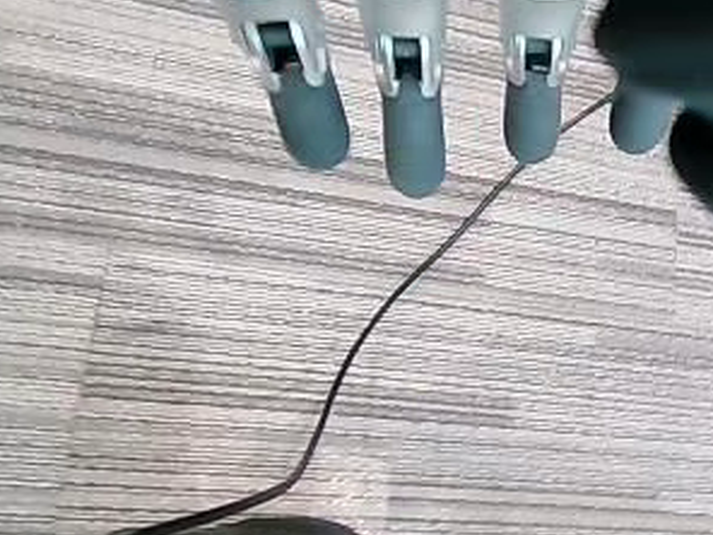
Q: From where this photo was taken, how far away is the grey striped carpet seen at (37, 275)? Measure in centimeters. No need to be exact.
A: about 62 centimeters
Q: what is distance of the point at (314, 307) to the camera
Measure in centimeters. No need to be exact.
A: about 62 centimeters
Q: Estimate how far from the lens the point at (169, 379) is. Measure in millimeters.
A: about 602 millimeters
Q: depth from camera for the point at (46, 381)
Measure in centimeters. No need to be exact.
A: about 60 centimeters
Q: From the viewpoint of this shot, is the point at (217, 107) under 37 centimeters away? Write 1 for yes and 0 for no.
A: 0
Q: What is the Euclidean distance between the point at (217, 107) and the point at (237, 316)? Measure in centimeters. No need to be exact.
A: about 17 centimeters
